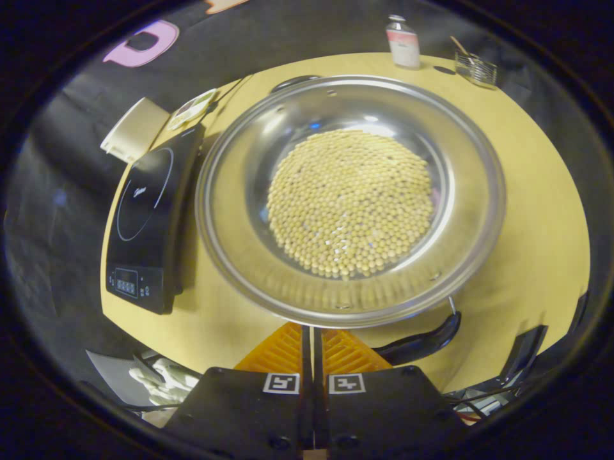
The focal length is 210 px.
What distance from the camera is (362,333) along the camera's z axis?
172 mm

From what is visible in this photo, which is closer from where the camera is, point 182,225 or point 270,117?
point 270,117

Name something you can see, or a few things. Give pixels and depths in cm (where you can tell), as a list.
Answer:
- pot (350,198): 21.1 cm
- yellow table (541,210)
- induction cooktop (148,218): 24.6 cm

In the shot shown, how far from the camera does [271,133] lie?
0.763 feet

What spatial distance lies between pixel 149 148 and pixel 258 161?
19.88 inches

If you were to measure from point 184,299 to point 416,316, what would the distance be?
30.1 centimetres

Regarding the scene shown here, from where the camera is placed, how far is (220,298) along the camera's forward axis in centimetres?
23.1

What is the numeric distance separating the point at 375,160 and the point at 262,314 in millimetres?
237

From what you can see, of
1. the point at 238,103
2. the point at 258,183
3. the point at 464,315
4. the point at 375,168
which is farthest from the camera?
the point at 238,103

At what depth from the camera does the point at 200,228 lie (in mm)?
174

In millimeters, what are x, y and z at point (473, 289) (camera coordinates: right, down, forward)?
(170, 67, 149)

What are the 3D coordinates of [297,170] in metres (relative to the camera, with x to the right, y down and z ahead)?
(-0.012, -0.081, 0.239)

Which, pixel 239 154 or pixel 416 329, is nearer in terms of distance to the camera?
pixel 416 329

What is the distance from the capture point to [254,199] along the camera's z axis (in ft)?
0.771

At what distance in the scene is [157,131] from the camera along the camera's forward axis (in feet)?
1.474

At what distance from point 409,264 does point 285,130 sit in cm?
23.0

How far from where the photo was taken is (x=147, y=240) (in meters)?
0.233

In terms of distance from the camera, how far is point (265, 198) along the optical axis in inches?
9.50
